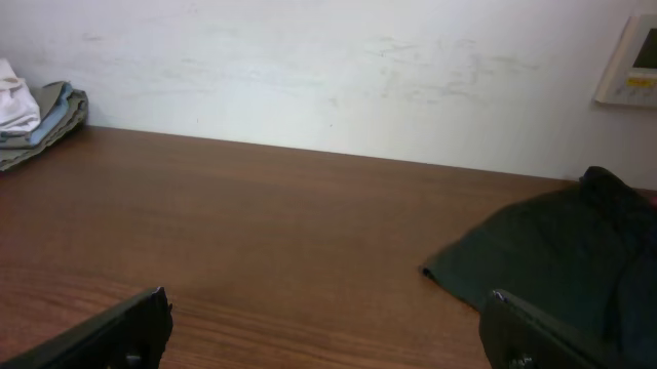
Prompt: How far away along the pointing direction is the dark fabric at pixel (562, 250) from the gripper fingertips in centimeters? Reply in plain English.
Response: Looks like 25.9 cm.

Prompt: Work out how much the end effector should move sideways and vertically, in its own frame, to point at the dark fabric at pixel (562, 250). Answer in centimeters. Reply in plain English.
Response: Shift 28.4 cm right and 16.8 cm down.

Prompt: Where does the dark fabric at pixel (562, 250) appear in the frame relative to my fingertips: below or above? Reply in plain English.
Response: The dark fabric at pixel (562, 250) appears above the fingertips in the frame.

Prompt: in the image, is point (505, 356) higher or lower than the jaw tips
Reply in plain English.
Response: Point (505, 356) is lower in the image.

